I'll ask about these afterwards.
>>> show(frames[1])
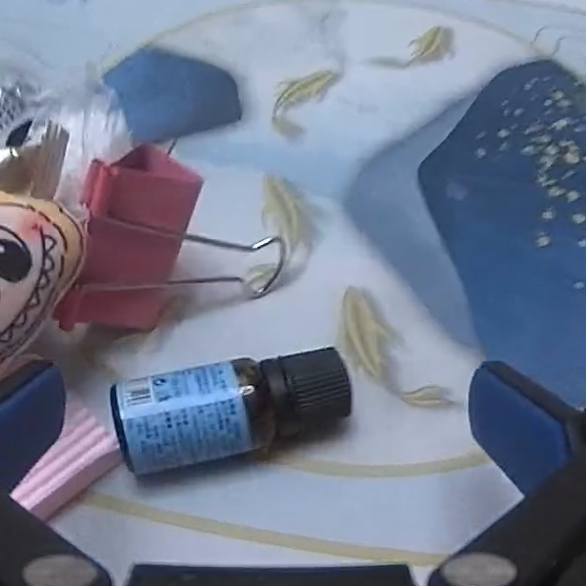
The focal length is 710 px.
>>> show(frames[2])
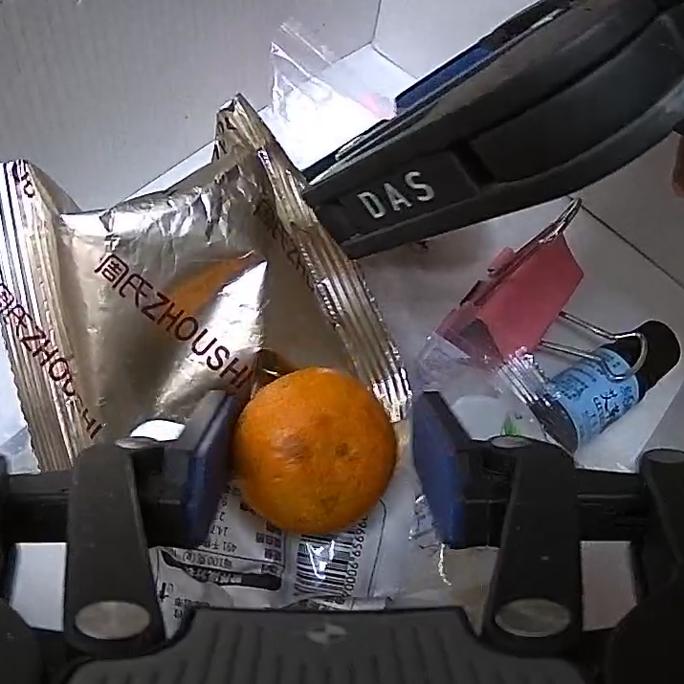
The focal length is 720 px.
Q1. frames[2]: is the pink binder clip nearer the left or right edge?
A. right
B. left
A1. A.

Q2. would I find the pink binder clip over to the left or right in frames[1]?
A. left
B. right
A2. A.

